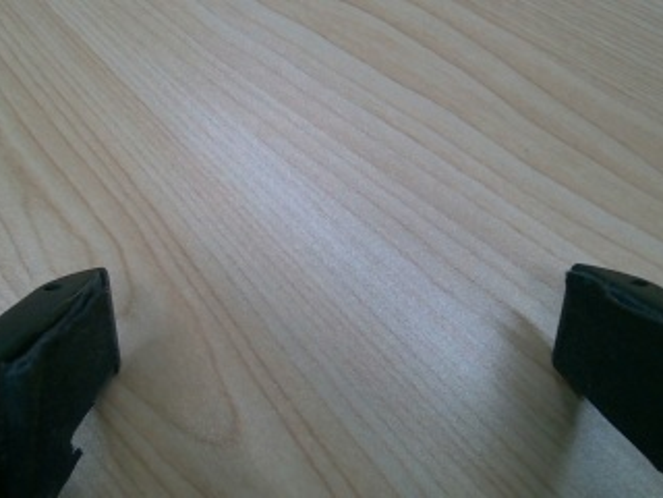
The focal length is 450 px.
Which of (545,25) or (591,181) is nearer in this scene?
(591,181)

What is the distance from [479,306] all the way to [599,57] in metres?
0.096

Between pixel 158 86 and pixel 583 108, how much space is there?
123mm

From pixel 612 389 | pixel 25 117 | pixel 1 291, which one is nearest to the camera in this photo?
pixel 612 389

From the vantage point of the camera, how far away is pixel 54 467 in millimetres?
61

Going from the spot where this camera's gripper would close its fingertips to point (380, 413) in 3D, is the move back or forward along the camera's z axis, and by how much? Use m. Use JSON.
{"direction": "back", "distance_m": 0.021}

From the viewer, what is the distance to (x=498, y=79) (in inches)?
5.43

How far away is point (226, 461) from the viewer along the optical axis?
0.085 m

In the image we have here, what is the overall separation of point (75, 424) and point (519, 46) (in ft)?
0.508

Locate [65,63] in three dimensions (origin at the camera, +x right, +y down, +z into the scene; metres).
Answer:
(-0.081, -0.057, 0.130)

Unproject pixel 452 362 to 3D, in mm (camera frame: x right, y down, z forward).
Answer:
(25, 24, 98)

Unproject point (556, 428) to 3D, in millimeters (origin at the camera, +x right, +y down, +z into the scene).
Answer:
(45, 36, 93)

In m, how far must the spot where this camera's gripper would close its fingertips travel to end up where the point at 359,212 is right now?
0.017

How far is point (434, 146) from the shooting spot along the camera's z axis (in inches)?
4.90

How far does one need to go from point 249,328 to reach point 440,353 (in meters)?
0.041

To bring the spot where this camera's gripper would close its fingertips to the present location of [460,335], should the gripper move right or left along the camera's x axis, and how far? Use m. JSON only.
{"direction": "right", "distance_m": 0.029}

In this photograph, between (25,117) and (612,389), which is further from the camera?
(25,117)

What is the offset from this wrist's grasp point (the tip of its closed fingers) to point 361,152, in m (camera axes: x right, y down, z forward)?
(0.009, -0.032, 0.009)

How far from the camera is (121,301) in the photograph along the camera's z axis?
0.098 m

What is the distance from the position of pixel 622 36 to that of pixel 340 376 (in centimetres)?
14.2

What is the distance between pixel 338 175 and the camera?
4.65 inches

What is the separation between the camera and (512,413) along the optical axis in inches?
3.70

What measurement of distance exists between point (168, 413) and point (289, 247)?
0.045m

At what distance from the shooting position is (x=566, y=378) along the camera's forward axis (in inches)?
3.86

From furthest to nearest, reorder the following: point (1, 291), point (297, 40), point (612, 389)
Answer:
point (297, 40), point (1, 291), point (612, 389)

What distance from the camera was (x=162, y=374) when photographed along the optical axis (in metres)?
0.092
